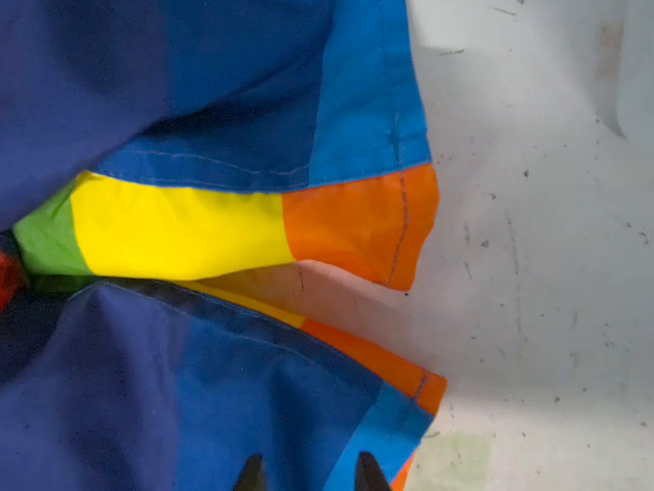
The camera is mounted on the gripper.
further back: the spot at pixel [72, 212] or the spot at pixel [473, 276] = spot at pixel [473, 276]
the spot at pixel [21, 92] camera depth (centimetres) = 11.7
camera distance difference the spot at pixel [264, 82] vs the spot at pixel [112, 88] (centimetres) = 2.2
